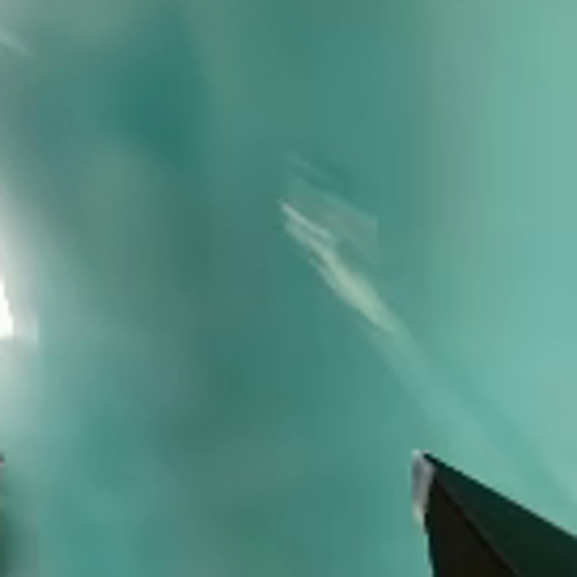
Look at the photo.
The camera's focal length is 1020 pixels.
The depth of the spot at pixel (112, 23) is 25.9 cm.
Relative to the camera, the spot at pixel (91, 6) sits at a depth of 25.6 cm.
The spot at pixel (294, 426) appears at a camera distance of 31.3 cm.
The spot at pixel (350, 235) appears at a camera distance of 29.3 cm.
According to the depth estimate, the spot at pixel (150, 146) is 27.3 cm from the camera.
